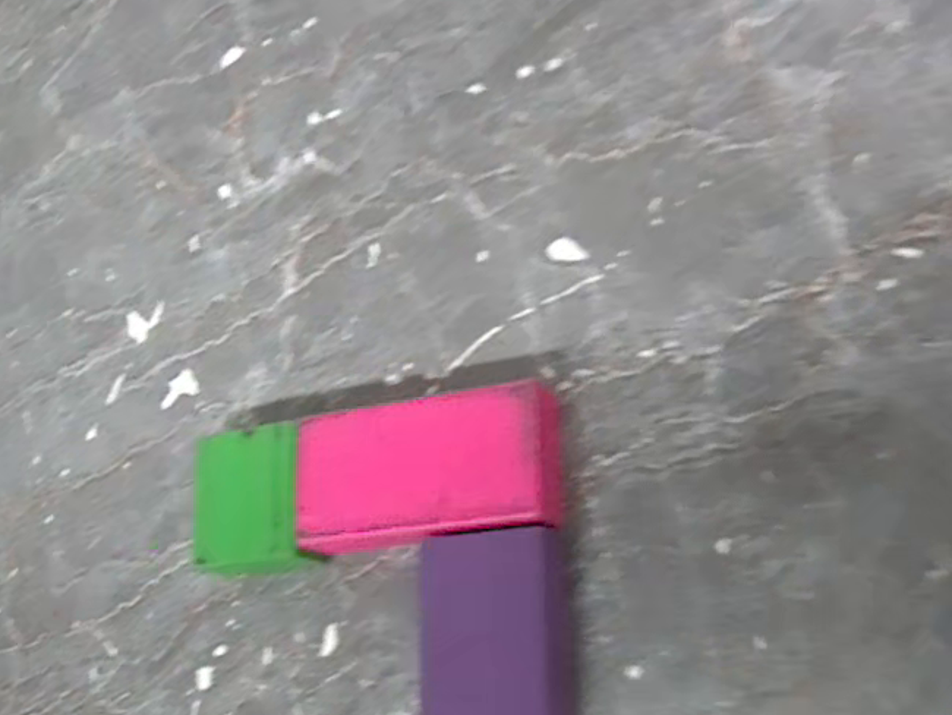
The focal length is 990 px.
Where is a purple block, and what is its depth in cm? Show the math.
Position in the image: (495, 579)
Edges: (420, 692), (573, 690)
Size in pixels = √((573 - 420)² + (692 - 690)²) = 153 px
True size ≈ 3.2 cm
Depth = focal length × true size / size in pixels = 990 × 3.2 / 153 = 20.7 cm
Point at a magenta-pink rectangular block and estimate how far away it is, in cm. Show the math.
Position in the image: (445, 463)
Edges: (417, 400), (434, 534)
Size in pixels = √((434 - 417)² + (534 - 400)²) = 135 px
True size ≈ 2.8 cm
Depth = focal length × true size / size in pixels = 990 × 2.8 / 135 = 20.5 cm
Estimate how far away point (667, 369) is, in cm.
21.3
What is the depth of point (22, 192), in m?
0.29
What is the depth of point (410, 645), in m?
0.22
